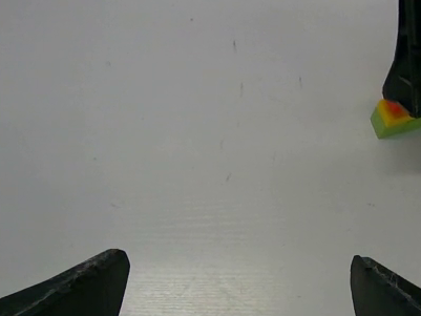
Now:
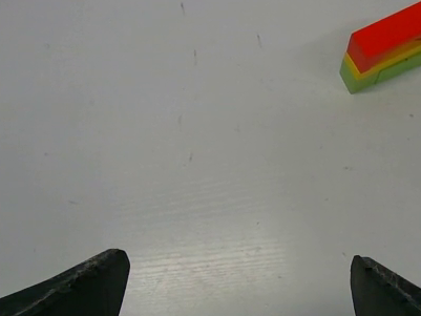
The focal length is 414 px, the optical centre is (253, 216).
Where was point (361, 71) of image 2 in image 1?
[392, 119]
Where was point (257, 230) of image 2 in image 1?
[282, 251]
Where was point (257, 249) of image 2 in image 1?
[281, 268]
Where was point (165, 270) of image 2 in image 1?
[192, 278]
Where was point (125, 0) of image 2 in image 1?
[184, 32]
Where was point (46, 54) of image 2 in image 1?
[106, 70]
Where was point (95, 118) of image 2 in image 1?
[143, 132]
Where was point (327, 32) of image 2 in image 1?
[362, 81]
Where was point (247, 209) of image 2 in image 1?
[275, 230]
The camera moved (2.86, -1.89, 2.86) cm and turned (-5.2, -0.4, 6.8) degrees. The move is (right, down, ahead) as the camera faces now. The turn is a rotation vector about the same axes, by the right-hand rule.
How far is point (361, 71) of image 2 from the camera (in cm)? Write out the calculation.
Same point in image 1: (392, 119)
Lens distortion: small
Without the rotation = (392, 119) rotated by (5.2, 0.4, -6.8) degrees = (384, 62)
Parallax in x = 384 - 361 = 23 px
Pixels from centre = 384 - 253 = 131 px
Depth = (focal length × move right - pixels from centre × move ahead) / parallax = (414 × 2.86 - 131 × 2.86) / 23 = (1184.04 - 374.66) / 23 = 809.38 / 23 = 35.2 cm
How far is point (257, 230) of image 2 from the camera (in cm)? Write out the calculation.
Same point in image 1: (282, 251)
Lens distortion: small
Without the rotation = (282, 251) rotated by (5.2, 0.4, -6.8) degrees = (287, 210)
Parallax in x = 287 - 257 = 30 px
Pixels from centre = 287 - 253 = 34 px
Depth = (focal length × move right - pixels from centre × move ahead) / parallax = (414 × 2.86 - 34 × 2.86) / 30 = (1184.04 - 97.24) / 30 = 1086.8 / 30 = 36.2 cm
